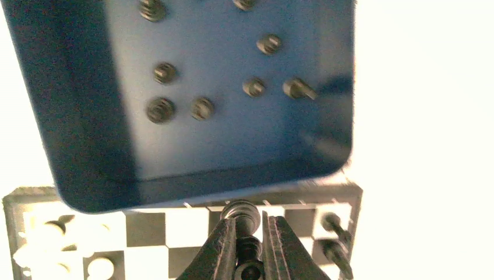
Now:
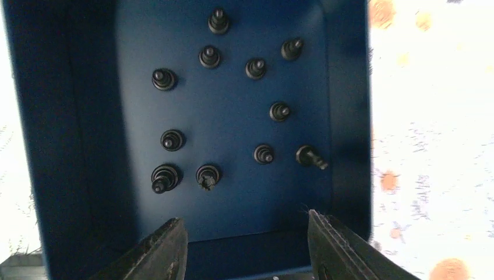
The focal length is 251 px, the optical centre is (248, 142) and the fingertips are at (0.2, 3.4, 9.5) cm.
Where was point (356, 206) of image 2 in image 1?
[339, 133]
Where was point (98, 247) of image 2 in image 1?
[99, 177]
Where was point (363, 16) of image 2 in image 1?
out of view
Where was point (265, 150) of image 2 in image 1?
[255, 82]
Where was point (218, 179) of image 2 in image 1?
[212, 112]
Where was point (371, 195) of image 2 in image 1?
[352, 124]
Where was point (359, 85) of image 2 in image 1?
[345, 16]
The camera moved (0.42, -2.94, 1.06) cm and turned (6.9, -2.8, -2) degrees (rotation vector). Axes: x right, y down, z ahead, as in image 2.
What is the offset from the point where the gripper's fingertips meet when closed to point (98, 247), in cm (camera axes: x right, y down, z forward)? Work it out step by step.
Match in image 1: (99, 177)
Lens distortion: small
Corrected for the turn = (99, 177) rotated by (-6.9, 2.8, 2) degrees = (110, 202)
Disparity in y = 202 − 247 = -45 px
Pixels from centre = 202 − 142 = 60 px
Depth = (focal length × move down − pixels from centre × move ahead) ÷ disparity = (251 × (-2.94) − 60 × 1.06) ÷ (-45) = (-737.94 − 63.6) ÷ (-45) = -801.54 ÷ (-45) = 17.8 cm
Right of the camera ≈ -10.8 cm
Down from the camera ≈ 7.5 cm
Offset = (right, down, depth) − fingertips = (-10.8, 7.5, 17.8) − (0.2, 3.4, 9.5) = (-11.0, 4.1, 8.3) cm
Would closing now pinch that exact spot? no
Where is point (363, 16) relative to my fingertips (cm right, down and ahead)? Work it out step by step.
Match in image 1: out of view, so can't triangulate
Depth ≈ 14.4 cm
Right of the camera = (x − centre x) × depth ÷ focal length = (363 − 248) × 14.4 ÷ 251 = 6.6 cm
Down from the camera = (y − centre y) × depth ÷ focal length = (16 − 142) × 14.4 ÷ 251 = -7.2 cm
Offset = (right, down, depth) − fingertips = (6.6, -7.2, 14.4) − (0.2, 3.4, 9.5) = (6.4, -10.6, 4.9) cm
Would closing now pinch that exact spot? no
